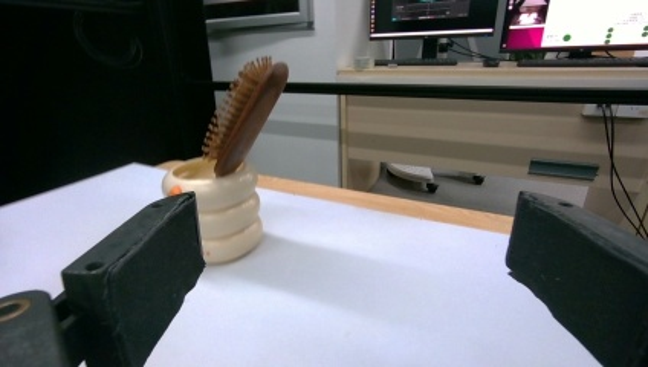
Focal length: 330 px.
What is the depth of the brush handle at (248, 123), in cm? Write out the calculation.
Actual size ~ 12.6 cm
Endpoints: (220, 175), (283, 63)
Apparent size = sqrt((283 - 220)**2 + (175 - 63)**2) = 129 px
Depth = focal length * actual size / apparent size = 330 * 12.6 / 129 = 32.2 cm
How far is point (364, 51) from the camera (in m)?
1.73
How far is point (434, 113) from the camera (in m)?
1.38
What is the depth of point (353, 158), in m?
1.64
